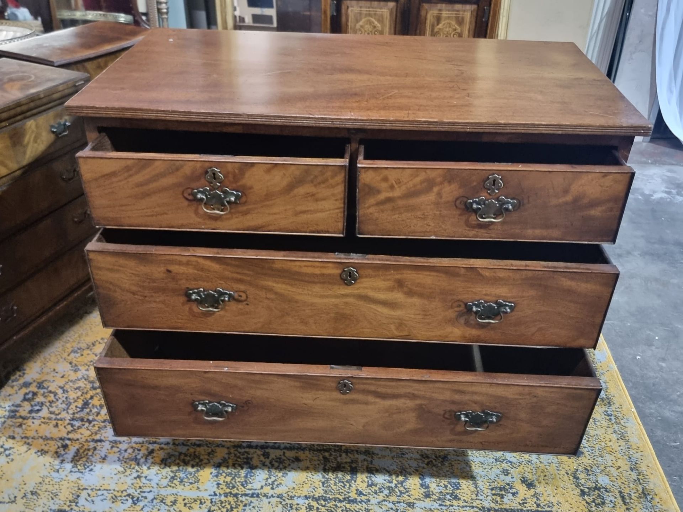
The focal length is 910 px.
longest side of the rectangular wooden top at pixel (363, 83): 1.10 m.
